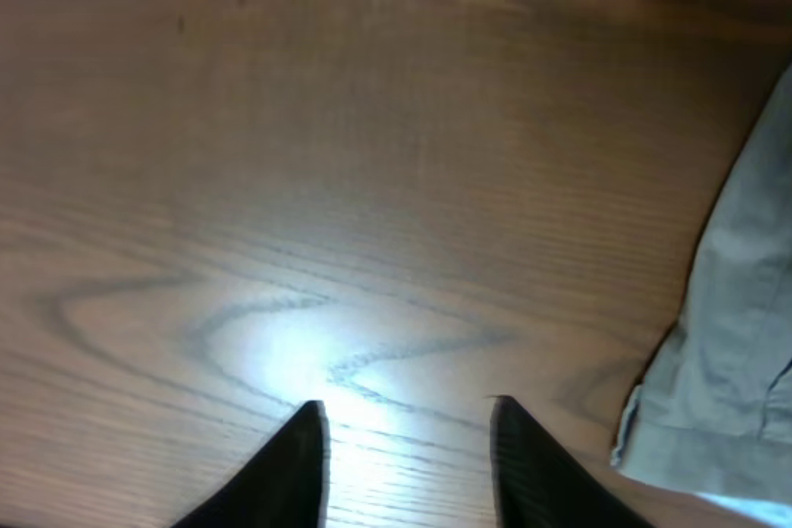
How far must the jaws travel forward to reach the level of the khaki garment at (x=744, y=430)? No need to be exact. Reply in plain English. Along where the gripper points, the separation between its tips and the khaki garment at (x=744, y=430) is 14 centimeters.
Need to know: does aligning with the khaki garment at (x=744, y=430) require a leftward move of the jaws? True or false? False
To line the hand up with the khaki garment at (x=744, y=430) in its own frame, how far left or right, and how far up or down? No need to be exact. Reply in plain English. In the gripper's frame, pointing the fingers straight at the khaki garment at (x=744, y=430) calls for a shift of 19 centimeters to the right and 13 centimeters down.
